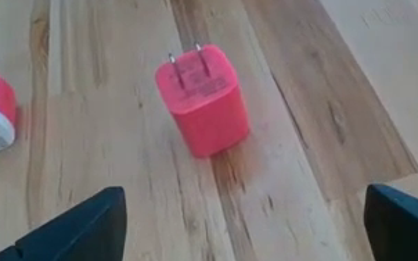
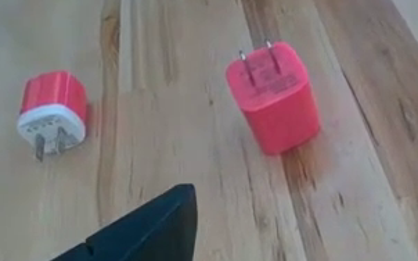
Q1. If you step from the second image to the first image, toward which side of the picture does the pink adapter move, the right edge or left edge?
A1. left edge

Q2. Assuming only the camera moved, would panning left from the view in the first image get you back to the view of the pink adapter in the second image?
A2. yes

